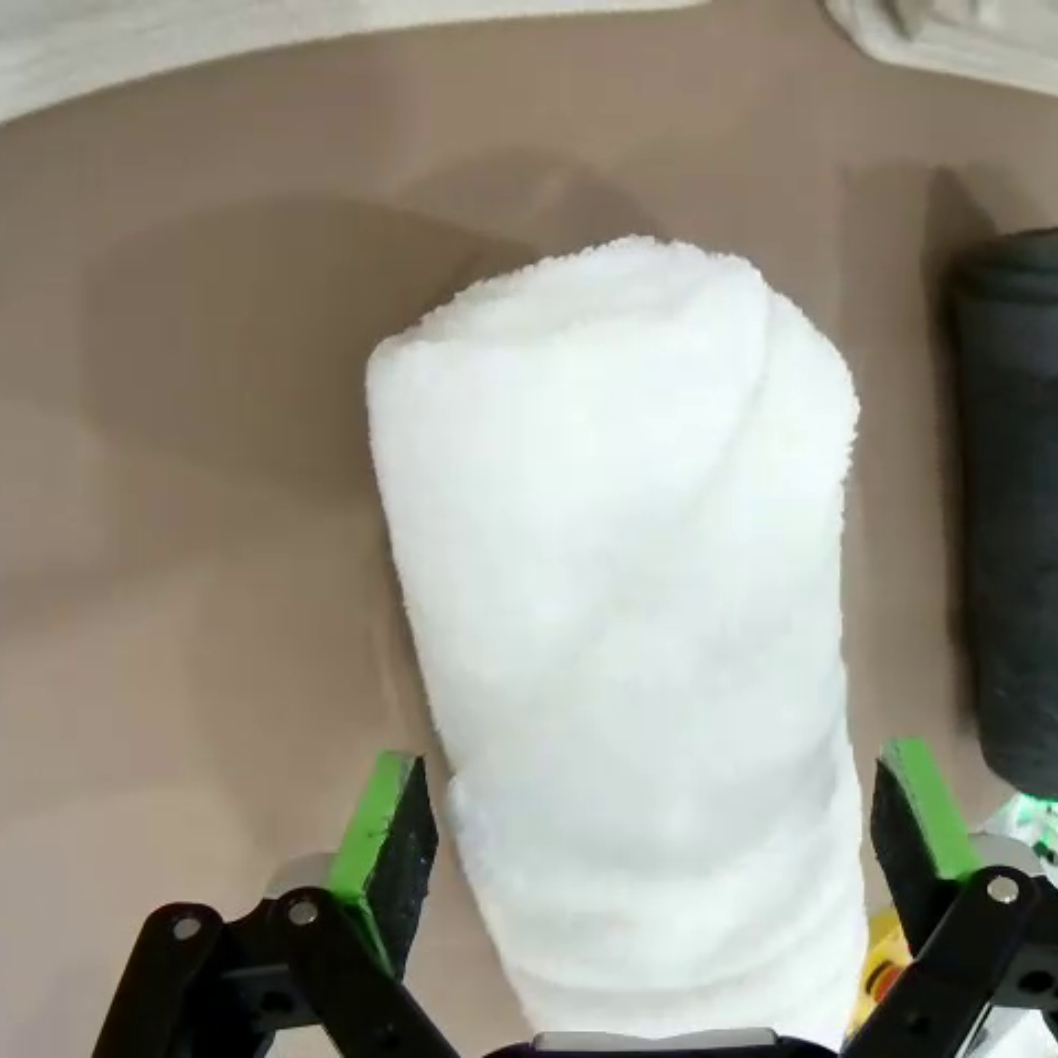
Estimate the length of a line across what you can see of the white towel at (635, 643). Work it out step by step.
Physical size ≈ 7.2 cm
Endpoints: (415, 647), (840, 640)
Size in pixels = √((840 - 415)² + (647 - 640)²) = 425 px
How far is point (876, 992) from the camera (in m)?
0.461
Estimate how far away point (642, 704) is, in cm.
12.1
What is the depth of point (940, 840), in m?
0.110
